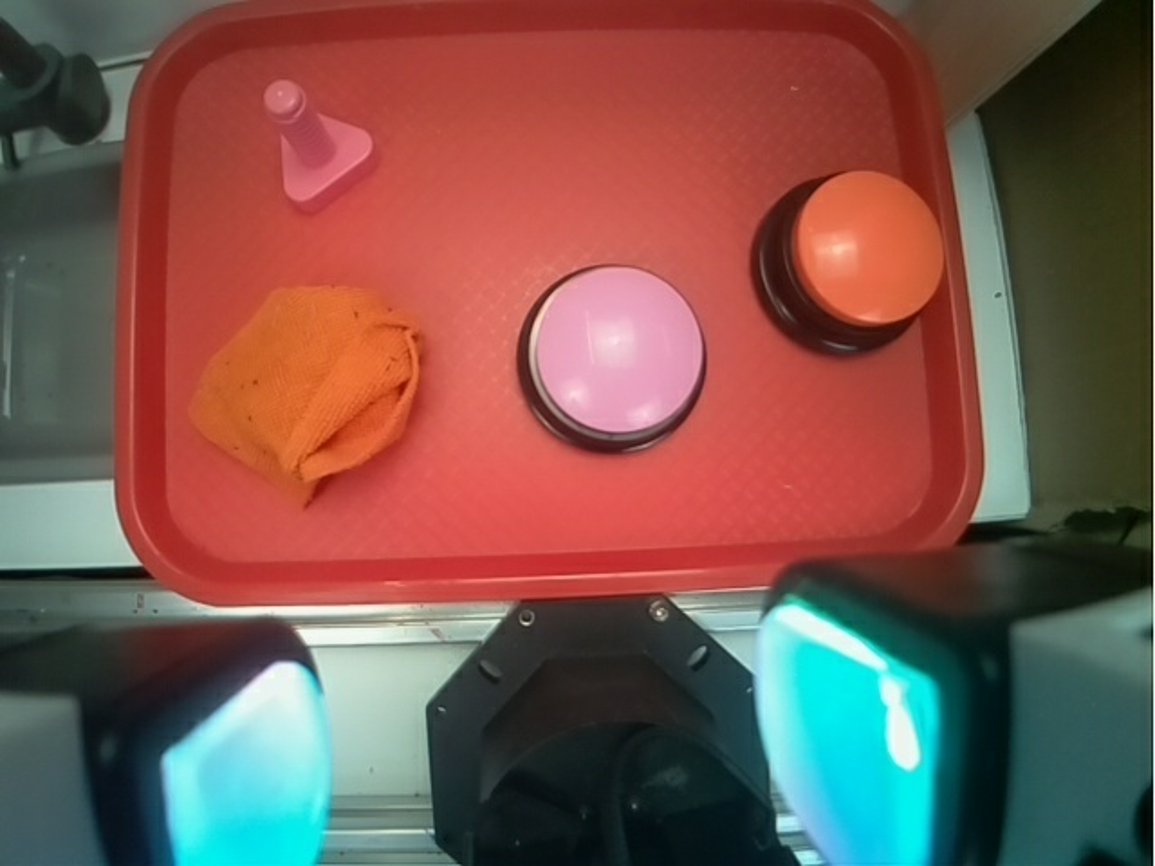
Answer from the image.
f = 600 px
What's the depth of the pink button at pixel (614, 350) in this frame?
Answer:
Around 25.5 centimetres.
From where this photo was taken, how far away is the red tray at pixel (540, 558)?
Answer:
Maybe 27.9 centimetres.
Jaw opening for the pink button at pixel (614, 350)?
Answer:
I'd say 8.0 centimetres.
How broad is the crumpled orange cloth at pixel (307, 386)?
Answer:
It's about 9.8 centimetres across.
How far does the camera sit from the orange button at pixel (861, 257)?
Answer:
I'd say 25.6 centimetres.
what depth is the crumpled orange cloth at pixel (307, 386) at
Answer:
Approximately 25.2 centimetres.
